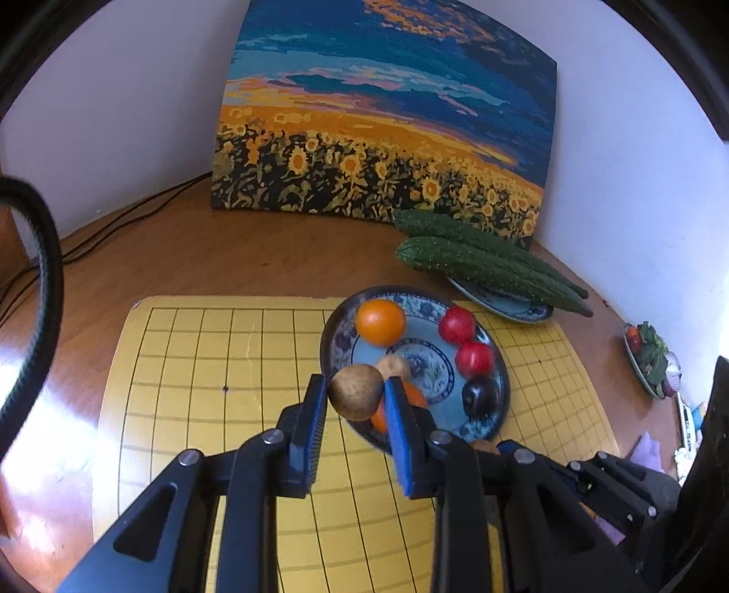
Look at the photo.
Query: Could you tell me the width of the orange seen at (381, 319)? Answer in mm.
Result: Somewhere near 34 mm.
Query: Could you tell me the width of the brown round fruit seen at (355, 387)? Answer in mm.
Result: Somewhere near 23 mm.
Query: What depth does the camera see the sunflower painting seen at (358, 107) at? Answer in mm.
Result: 265 mm from the camera.
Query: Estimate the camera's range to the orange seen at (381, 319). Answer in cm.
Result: The orange seen at (381, 319) sits about 18.2 cm away.
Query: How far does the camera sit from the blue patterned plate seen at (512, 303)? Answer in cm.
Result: 27.9 cm or so.
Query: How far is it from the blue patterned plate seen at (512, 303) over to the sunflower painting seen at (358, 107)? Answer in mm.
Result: roughly 290 mm
